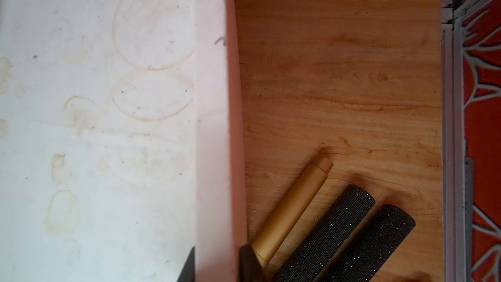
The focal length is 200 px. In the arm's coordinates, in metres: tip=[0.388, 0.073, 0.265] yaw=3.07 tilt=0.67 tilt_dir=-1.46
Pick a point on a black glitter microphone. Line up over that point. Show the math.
Black glitter microphone: at (346, 276)
Spot straight below the gripper: (223, 258)
Gap right in the picture ~ 0.146 m
Gap up in the picture ~ -0.085 m
Picture right, in the arm's axes = (cos(yaw), sin(yaw)) = (cos(3.07), sin(3.07)) = (-0.997, 0.072)
Picture up, in the arm's axes = (-sin(yaw), cos(yaw)) = (-0.072, -0.997)
Move = gap right * picture right + gap up * picture up = 0.146 * (-0.997, 0.072) + (-0.085) * (-0.072, -0.997) = (-0.139, 0.095) m
Target = tip + move = (0.388, 0.073) + (-0.139, 0.095) = (0.249, 0.168) m
Length of the move = sqrt((-0.139)**2 + 0.095**2) = 0.168 m
Lined up before moving (within 0.02 m)? 0.168 >= 0.02, so no
